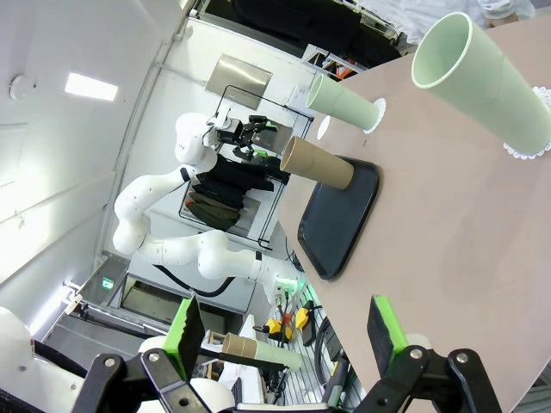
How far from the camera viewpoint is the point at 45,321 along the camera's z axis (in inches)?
101.72

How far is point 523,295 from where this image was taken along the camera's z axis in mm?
227

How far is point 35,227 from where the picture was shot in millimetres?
2175

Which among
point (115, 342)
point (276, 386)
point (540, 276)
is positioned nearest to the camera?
point (540, 276)

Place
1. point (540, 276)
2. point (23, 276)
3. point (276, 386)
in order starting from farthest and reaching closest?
point (23, 276)
point (276, 386)
point (540, 276)

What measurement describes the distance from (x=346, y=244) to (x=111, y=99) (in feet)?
11.010

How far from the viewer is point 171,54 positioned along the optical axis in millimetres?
4029

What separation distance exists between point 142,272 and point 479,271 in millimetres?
4652

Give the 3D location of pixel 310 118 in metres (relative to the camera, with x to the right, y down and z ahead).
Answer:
(0.464, -1.391, 4.359)

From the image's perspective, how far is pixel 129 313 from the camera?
394.4cm

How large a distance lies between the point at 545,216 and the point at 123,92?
3.983m

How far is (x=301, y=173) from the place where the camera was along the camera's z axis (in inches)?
26.66

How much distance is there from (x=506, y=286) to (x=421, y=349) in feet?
0.803

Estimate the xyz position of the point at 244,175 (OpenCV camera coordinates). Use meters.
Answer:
(-0.448, -0.516, 4.157)

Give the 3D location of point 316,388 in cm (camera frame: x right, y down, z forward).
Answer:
(10.7, 48.7, 77.6)

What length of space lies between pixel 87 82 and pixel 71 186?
1118 millimetres

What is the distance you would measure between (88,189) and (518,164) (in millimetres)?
3849

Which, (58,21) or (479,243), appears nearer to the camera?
(479,243)

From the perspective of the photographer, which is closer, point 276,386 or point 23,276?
point 276,386

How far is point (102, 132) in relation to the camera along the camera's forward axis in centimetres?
311.3

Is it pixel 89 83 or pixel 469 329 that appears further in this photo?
pixel 89 83

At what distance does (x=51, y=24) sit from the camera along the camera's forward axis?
144.0 cm

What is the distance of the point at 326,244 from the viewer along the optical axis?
2.323ft
